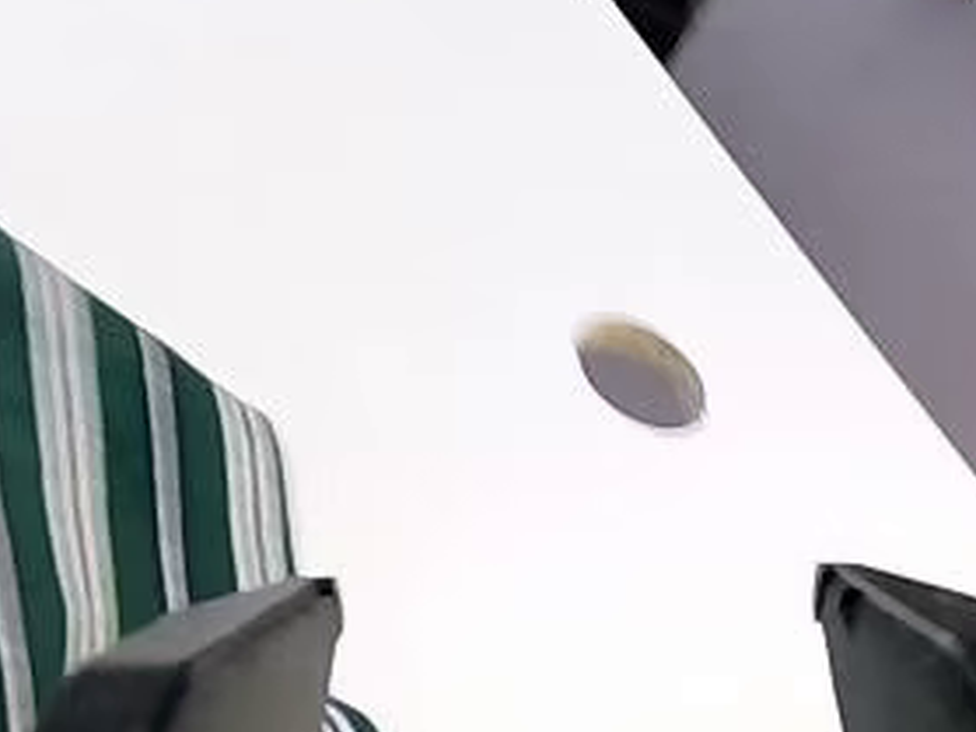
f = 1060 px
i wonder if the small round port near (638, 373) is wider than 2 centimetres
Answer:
Yes.
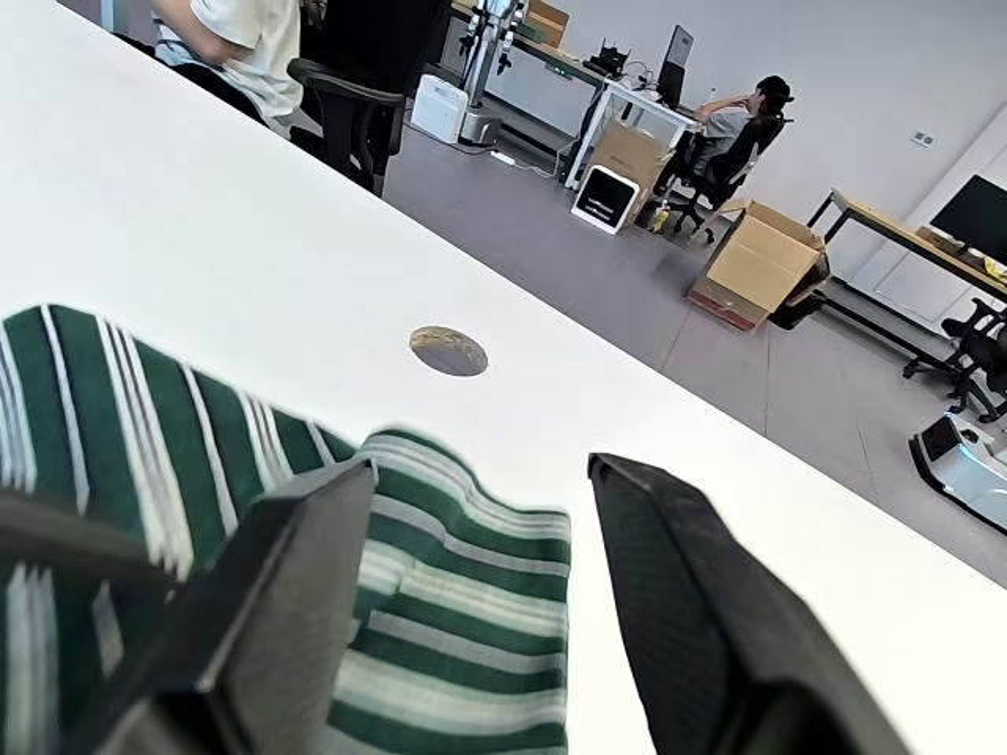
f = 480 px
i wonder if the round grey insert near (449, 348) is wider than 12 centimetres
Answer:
No.
